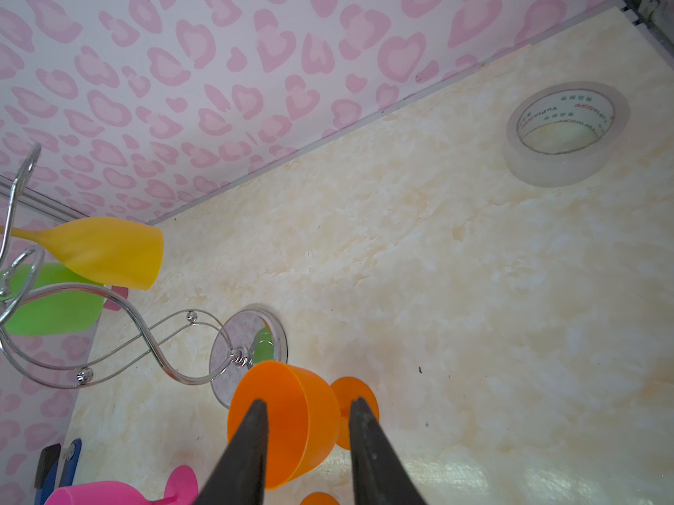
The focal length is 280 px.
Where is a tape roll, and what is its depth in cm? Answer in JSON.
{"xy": [567, 123], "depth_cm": 34.2}
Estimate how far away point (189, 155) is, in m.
0.63
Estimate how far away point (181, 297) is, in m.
0.61
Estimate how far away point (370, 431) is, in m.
0.08
